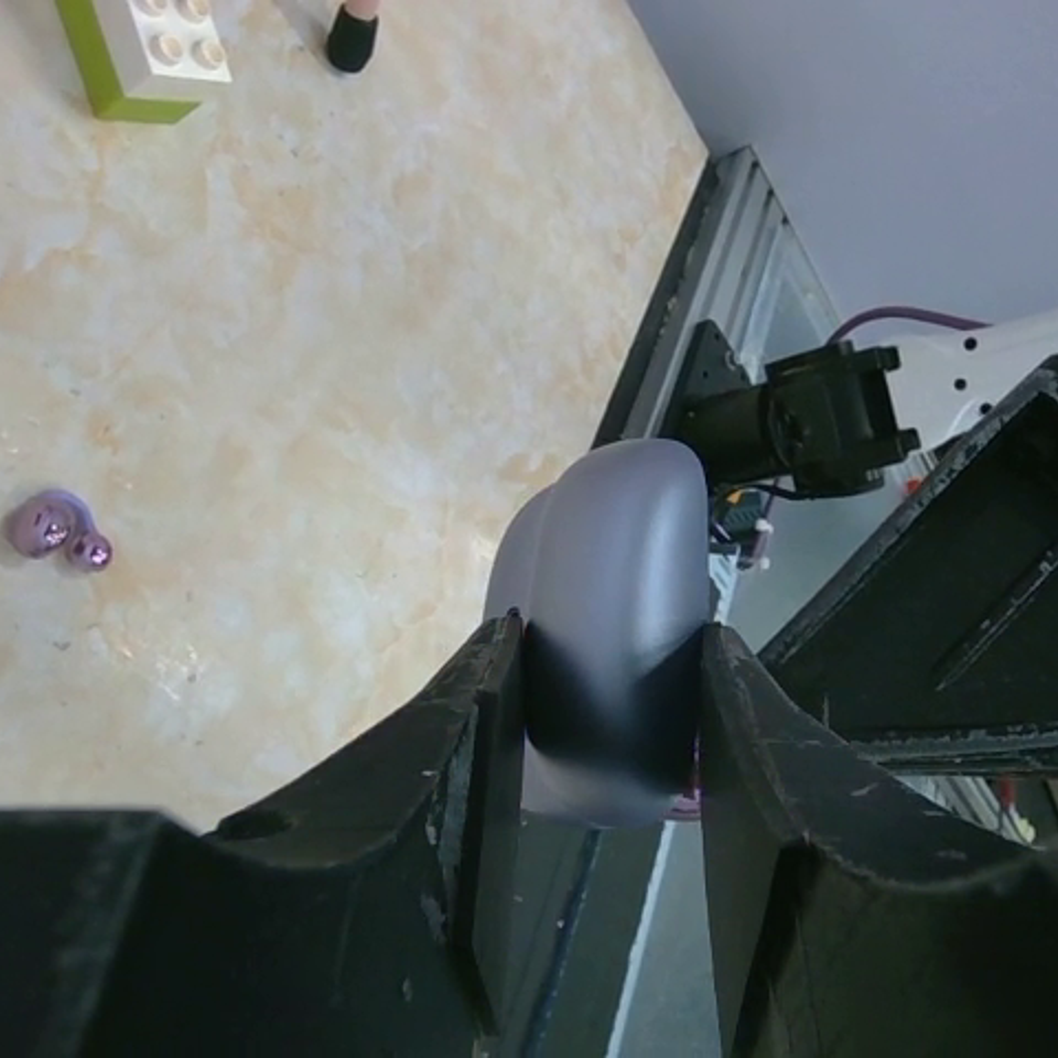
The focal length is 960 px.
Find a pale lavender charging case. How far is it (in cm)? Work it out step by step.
Location: (609, 552)
Opposite edges: (598, 448), (598, 827)
Size in the image = 827 - 448 = 379 px
True size ≈ 5.8 cm
Distance from the camera = focal length · true size / size in the image = 960 · 5.8 / 379 = 14.7 cm
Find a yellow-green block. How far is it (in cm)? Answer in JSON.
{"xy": [144, 49], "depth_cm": 31.4}
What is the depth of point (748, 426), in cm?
58.7
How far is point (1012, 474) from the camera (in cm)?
16.7
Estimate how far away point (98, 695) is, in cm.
30.5
